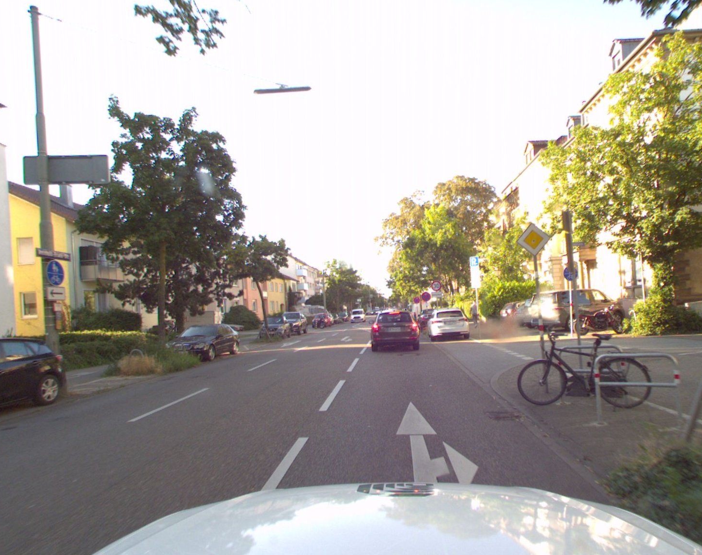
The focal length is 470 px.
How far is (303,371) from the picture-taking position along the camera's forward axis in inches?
468

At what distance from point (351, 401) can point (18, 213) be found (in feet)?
96.0

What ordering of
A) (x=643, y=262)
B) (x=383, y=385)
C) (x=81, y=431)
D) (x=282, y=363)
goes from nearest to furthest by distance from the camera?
1. (x=81, y=431)
2. (x=383, y=385)
3. (x=282, y=363)
4. (x=643, y=262)

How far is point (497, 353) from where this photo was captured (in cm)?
1374

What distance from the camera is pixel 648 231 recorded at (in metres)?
16.9

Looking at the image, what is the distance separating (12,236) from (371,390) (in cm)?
2867

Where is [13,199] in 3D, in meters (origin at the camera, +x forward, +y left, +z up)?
(29.19, 19.39, 4.36)

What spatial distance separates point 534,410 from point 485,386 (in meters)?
1.55

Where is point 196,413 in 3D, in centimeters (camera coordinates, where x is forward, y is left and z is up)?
(744, 238, -212)

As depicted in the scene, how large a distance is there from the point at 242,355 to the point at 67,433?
44.1ft

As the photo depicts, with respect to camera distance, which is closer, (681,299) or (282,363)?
(282,363)

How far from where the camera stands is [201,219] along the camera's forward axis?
1833 centimetres

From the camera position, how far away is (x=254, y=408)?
7432 mm

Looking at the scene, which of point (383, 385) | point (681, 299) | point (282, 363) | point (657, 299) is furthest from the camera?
point (681, 299)

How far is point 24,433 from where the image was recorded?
24.4 ft

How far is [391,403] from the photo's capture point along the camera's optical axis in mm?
7347

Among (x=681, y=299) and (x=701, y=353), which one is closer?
(x=701, y=353)

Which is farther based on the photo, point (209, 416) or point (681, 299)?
point (681, 299)

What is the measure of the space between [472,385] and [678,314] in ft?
42.6

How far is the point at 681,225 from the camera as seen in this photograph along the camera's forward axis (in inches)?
646

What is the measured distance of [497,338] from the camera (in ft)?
63.6

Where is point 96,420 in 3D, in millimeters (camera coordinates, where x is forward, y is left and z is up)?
(7800, 4073, -2299)

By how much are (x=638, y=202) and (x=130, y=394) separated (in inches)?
658
